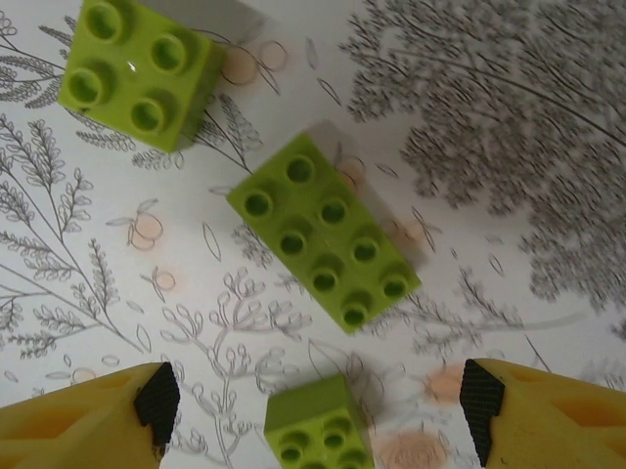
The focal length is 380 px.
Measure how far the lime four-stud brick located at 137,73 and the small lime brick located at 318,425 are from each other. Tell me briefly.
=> Estimated: 12.2 cm.
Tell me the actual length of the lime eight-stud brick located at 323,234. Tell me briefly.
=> I'd say 6.2 cm.
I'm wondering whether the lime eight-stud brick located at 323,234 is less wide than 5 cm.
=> Yes.
